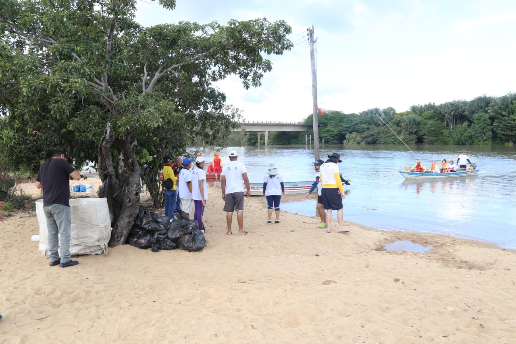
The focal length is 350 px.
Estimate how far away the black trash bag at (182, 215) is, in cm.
712.5
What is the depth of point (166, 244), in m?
6.56
